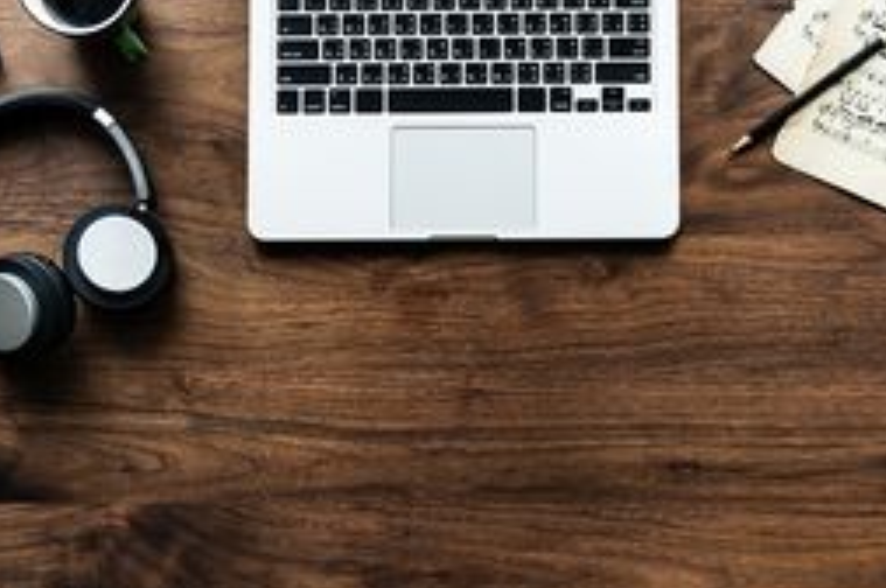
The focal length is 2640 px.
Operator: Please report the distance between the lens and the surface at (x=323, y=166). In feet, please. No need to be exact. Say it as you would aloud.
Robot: Six feet
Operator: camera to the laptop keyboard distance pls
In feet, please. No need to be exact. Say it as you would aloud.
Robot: Six feet
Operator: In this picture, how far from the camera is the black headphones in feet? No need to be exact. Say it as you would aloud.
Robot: Six feet
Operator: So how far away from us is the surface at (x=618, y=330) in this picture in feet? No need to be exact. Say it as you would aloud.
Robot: Six feet
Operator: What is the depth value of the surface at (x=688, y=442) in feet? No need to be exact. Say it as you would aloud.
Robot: Six feet
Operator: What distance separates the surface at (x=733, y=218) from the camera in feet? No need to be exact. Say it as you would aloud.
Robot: Six feet
